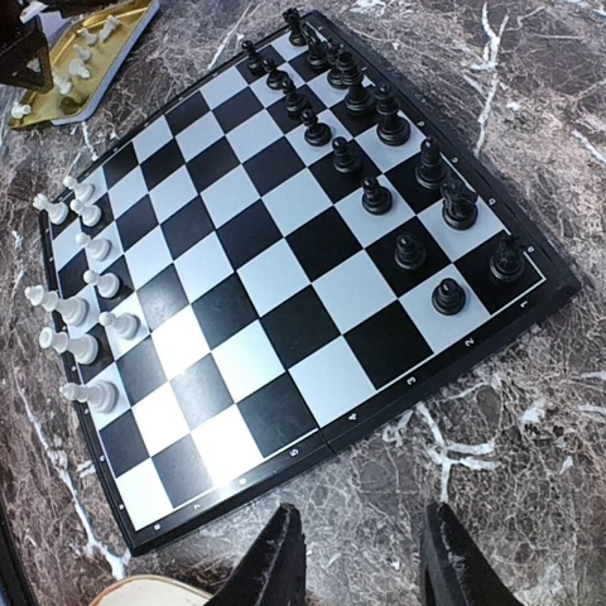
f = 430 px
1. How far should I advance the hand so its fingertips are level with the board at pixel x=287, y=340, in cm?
About 12.1 centimetres
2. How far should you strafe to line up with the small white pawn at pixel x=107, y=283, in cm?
Left 15.9 centimetres
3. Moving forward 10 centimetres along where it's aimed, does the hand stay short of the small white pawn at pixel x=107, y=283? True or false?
True
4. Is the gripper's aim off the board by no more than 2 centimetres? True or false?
False
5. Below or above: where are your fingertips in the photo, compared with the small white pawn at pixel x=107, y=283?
Below
